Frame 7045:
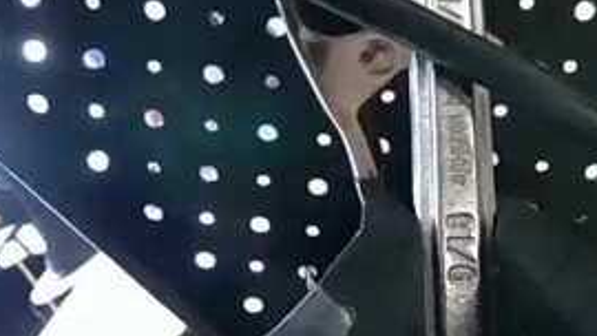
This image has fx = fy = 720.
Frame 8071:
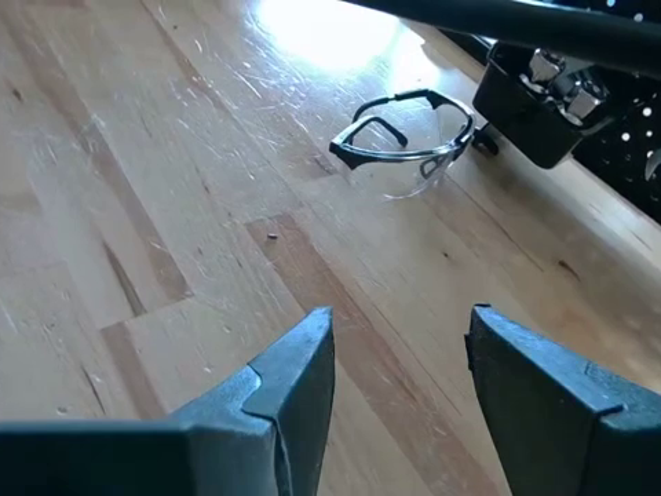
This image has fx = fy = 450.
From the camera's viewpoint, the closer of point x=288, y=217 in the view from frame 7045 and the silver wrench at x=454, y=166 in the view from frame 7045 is the silver wrench at x=454, y=166 in the view from frame 7045.
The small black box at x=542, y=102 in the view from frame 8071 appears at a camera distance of 297 mm.
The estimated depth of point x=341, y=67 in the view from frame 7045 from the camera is 156 mm.
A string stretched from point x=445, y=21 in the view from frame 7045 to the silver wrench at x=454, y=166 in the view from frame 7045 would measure 20 mm.
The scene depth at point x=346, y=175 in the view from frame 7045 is 235 mm.
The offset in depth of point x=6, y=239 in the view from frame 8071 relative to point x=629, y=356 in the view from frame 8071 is -61 mm.
